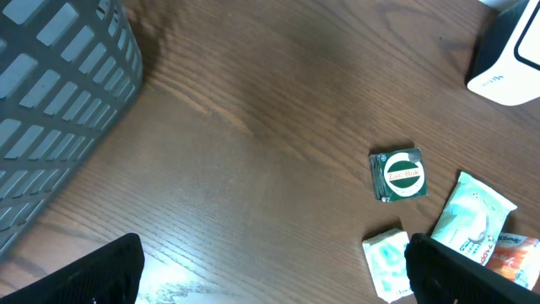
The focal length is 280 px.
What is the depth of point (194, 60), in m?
0.345
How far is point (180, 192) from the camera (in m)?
0.325
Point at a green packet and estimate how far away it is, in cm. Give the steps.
Position in the image: (398, 174)
Endpoints: (373, 179), (424, 171)
Apparent span = sqrt((424 - 373)^2 + (179 - 171)^2) = 52 px
Real span: about 6.4 cm
Distance from the camera = focal length * real span / apparent span = 280 * 6.4 / 52 = 34.5 cm
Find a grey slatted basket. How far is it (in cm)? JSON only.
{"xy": [72, 58], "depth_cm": 18.2}
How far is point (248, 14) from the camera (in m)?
0.364
